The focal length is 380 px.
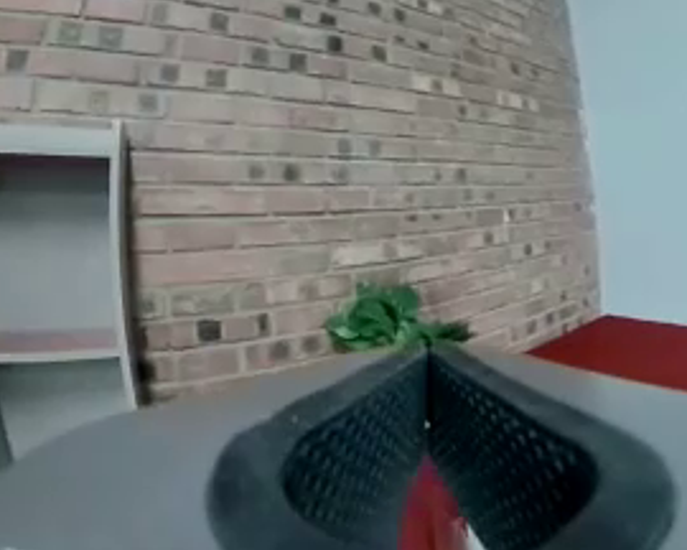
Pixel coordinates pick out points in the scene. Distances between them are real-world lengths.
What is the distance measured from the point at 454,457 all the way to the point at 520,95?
1.225 metres

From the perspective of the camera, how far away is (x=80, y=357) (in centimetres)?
52.6

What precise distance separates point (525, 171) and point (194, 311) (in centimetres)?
97.5

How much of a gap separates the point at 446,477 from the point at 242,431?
63 mm

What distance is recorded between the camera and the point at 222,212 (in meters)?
0.720

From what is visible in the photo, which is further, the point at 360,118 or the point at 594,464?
the point at 360,118

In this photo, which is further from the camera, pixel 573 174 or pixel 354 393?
pixel 573 174

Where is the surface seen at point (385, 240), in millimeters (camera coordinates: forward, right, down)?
(878, 94, -76)

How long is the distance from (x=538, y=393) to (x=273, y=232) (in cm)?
71.4

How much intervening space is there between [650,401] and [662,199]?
4.603 feet

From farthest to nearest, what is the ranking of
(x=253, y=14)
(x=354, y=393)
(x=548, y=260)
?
(x=548, y=260), (x=253, y=14), (x=354, y=393)

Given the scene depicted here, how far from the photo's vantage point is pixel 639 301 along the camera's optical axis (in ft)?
3.818

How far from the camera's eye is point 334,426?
0.085m

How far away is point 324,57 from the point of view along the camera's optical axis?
2.468 feet

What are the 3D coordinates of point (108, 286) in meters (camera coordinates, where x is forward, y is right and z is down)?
(0.644, -0.401, 0.037)

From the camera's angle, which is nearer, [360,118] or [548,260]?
[360,118]

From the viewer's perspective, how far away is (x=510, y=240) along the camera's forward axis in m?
1.059

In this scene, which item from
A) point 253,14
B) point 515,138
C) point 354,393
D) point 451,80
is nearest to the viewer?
point 354,393

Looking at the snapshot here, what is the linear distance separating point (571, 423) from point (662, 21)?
154.9 cm

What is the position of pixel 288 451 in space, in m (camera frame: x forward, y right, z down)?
(0.074, -0.011, 0.033)

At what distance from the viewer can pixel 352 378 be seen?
0.104m

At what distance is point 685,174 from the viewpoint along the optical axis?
925 mm

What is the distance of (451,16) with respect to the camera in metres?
0.882
